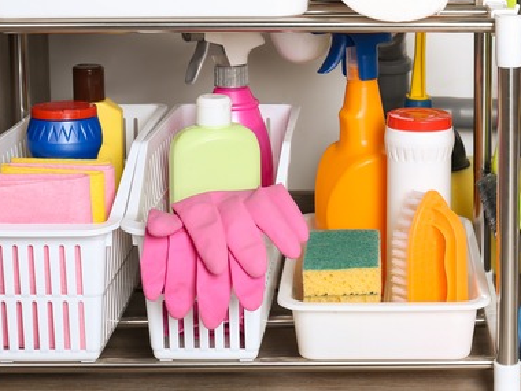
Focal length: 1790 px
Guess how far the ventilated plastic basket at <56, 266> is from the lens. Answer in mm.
1438 millimetres.

